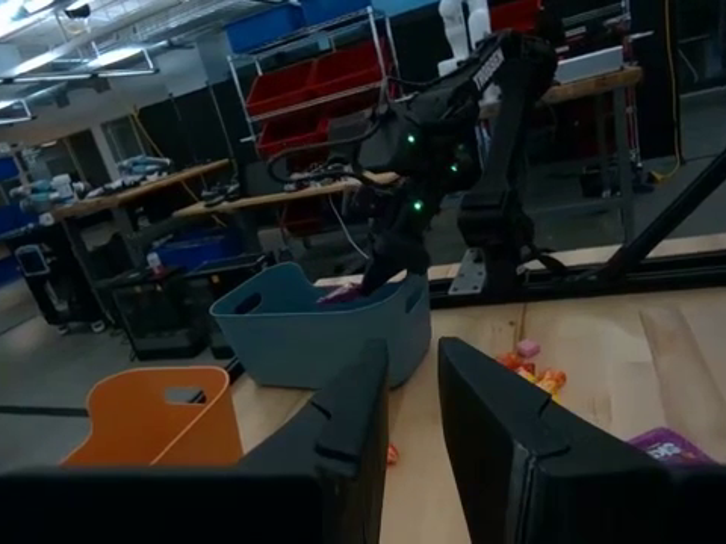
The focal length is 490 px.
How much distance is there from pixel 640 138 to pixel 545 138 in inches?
35.73

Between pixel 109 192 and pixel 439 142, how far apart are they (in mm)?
3398

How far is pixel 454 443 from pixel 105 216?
4010 millimetres

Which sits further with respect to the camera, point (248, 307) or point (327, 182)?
point (327, 182)

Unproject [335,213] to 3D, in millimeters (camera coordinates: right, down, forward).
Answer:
(-190, -394, 3329)

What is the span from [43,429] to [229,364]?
2.40 m

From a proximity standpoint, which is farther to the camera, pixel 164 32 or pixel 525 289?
pixel 164 32

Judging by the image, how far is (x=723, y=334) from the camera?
20.38 inches

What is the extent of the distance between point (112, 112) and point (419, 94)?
5610mm

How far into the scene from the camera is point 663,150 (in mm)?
3545

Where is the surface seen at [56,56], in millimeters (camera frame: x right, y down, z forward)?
(-3145, -2213, 4984)

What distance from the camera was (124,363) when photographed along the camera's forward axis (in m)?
3.06

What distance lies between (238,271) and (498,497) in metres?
2.54

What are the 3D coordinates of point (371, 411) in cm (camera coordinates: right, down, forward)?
(0.1, 2.0, 7.1)

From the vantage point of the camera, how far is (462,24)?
237.4 centimetres

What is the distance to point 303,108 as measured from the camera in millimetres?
3505

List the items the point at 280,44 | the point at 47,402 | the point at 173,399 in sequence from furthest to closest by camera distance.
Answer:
the point at 280,44, the point at 47,402, the point at 173,399

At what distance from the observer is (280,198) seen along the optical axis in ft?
9.22

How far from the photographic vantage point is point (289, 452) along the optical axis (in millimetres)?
60

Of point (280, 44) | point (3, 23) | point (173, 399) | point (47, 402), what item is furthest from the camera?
point (3, 23)

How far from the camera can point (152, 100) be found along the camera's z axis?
5.12 metres

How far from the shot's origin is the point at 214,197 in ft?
10.93
